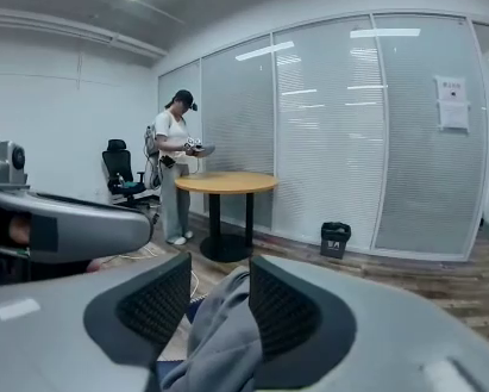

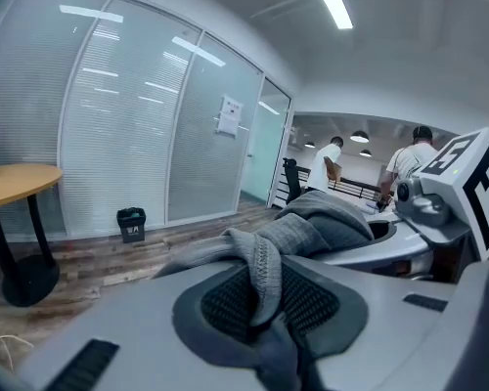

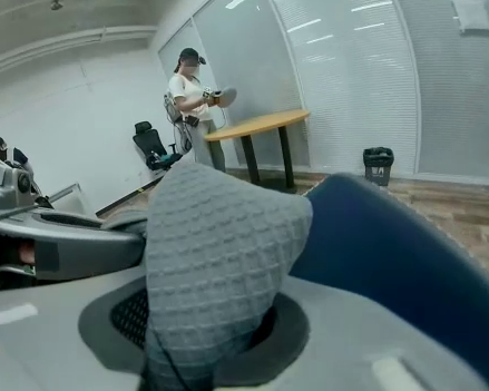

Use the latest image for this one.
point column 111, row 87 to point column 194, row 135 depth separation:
0.24 m.
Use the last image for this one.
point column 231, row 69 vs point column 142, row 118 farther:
Point column 142, row 118.
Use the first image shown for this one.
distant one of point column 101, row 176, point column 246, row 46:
Point column 101, row 176.
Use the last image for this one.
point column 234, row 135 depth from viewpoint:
1.14 m.
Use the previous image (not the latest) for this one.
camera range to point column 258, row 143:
2.56 m.
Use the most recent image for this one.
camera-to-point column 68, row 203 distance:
1.64 m.
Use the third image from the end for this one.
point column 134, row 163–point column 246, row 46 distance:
2.55 m.
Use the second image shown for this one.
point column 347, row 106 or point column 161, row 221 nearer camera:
Point column 161, row 221.
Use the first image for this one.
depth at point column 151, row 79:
2.60 m.
